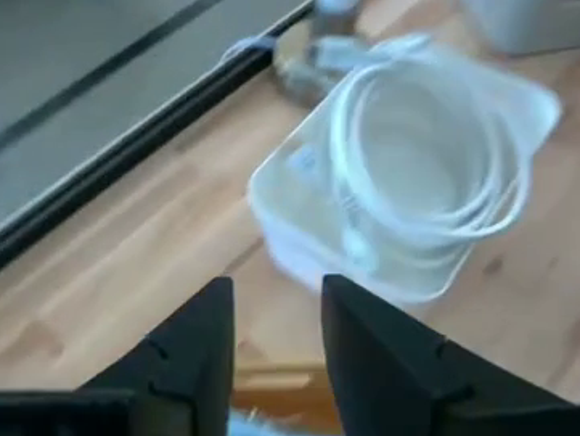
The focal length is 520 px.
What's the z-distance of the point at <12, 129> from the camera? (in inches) 63.5 inches
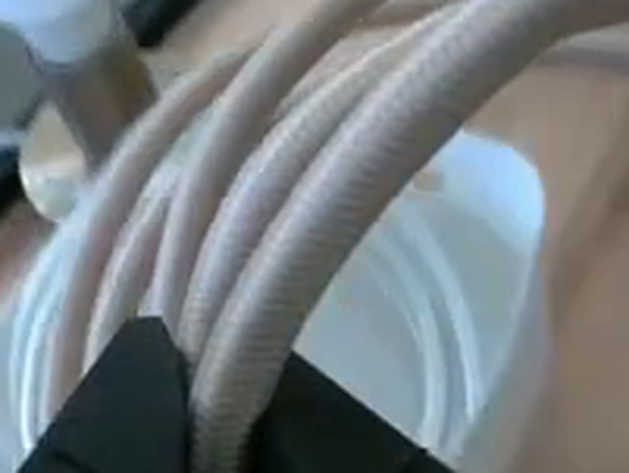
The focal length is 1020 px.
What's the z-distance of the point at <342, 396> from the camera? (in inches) 3.5 inches
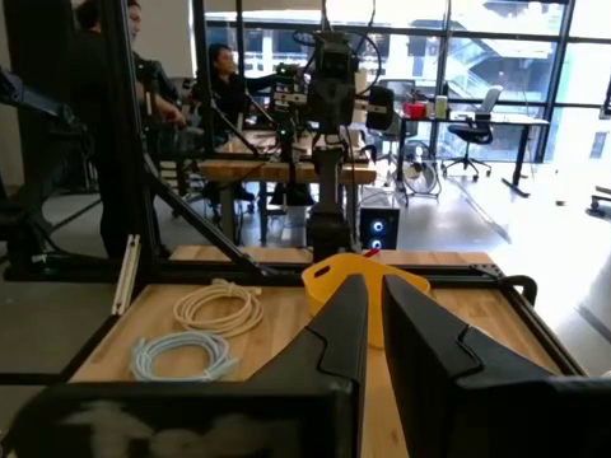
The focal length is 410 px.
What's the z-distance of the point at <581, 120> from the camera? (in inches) 177.8 inches
